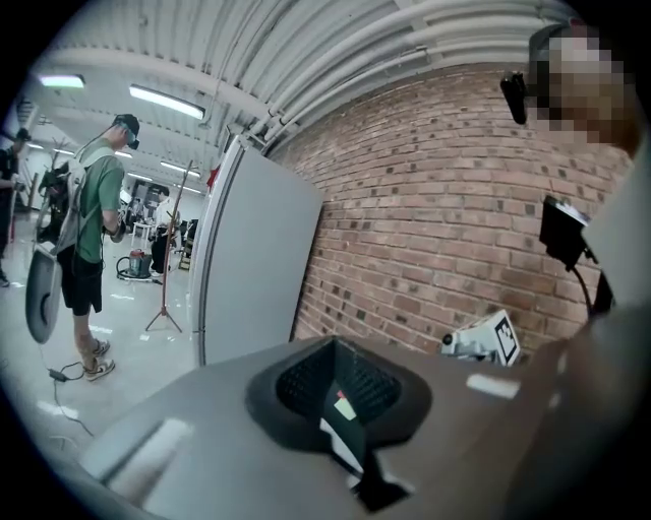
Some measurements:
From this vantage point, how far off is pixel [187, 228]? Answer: 346.3 centimetres
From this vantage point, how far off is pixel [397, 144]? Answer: 64.5 centimetres
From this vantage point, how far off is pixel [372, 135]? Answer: 76.1 centimetres
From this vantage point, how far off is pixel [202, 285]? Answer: 52.0 centimetres
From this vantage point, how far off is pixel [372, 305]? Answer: 63.0 centimetres
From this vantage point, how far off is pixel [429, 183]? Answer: 52.5 centimetres
